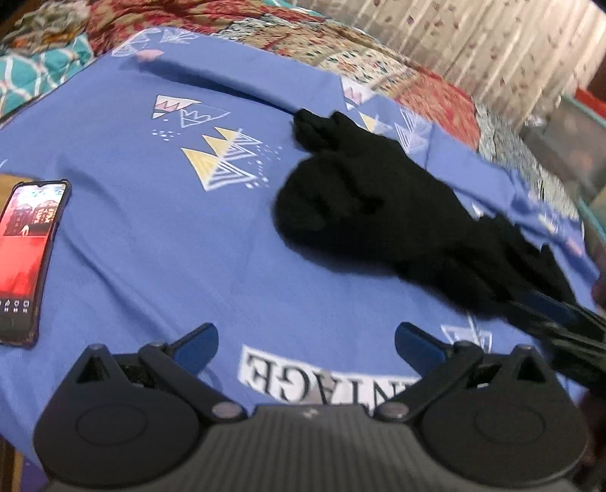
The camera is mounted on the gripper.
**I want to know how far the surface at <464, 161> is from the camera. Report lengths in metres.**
Its depth is about 0.522 m.

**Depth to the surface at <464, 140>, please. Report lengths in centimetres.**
The surface at <464, 140> sits about 55.6 cm away.

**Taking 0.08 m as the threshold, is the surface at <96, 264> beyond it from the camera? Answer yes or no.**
Yes

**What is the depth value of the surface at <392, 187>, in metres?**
That's 0.266 m.

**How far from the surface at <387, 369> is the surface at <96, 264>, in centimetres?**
Somewhere around 24.4 cm.

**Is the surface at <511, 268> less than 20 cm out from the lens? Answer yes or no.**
No

